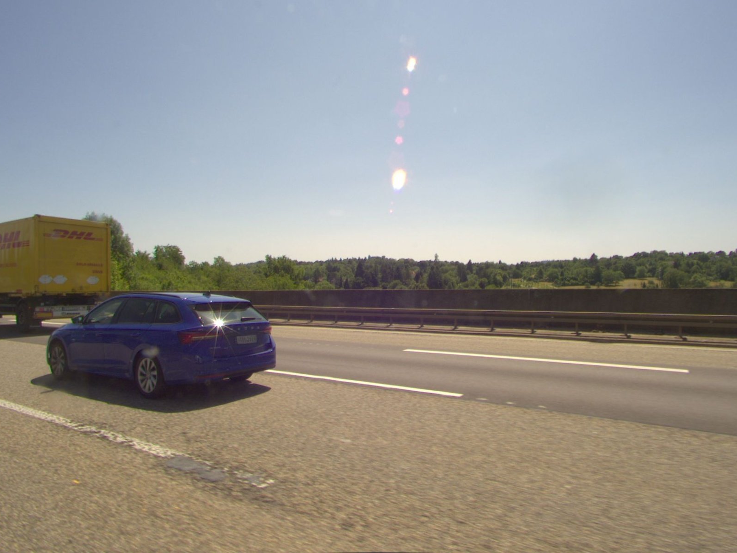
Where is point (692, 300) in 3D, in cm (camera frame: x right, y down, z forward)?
(937, 68, 1286)

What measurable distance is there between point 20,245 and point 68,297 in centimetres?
256

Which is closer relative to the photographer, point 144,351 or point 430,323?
point 144,351

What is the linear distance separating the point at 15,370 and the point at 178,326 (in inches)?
198

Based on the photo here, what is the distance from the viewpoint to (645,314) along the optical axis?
12.5m

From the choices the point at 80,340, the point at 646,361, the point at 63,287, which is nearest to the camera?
the point at 80,340

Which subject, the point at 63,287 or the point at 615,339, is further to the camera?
the point at 63,287

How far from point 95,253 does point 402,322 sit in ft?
39.7

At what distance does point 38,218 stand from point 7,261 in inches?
115

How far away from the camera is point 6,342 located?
13.6m

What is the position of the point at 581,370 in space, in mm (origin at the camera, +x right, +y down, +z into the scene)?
(4011, 1703, 8404)

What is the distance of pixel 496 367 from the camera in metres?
8.67

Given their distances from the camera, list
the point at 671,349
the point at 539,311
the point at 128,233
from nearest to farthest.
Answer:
the point at 671,349, the point at 539,311, the point at 128,233

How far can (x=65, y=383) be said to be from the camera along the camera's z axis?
752cm

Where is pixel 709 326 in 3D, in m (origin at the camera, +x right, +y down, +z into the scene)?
(8.99, 1.26, 11.71)

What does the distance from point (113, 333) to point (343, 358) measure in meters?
4.70

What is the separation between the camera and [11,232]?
17.2 m

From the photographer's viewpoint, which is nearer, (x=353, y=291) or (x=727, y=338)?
(x=727, y=338)

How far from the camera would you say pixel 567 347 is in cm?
1173

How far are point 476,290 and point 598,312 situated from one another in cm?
407

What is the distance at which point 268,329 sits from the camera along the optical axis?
6641 mm

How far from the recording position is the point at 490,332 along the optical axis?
48.1ft

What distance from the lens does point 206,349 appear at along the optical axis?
5932 millimetres
